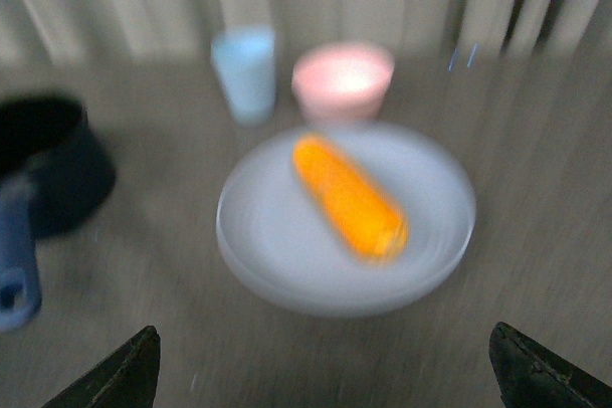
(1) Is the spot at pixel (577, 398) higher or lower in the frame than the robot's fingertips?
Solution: Lower
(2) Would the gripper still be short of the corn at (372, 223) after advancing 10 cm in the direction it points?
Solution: Yes
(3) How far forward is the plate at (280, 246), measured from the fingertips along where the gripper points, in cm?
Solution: ~23.7 cm
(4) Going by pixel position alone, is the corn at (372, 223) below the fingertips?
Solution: No
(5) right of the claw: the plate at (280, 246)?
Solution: No
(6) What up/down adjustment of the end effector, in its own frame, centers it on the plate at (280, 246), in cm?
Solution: Down: 11.2 cm
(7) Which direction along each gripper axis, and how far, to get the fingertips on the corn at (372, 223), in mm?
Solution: Right: 55 mm, down: 71 mm, forward: 202 mm
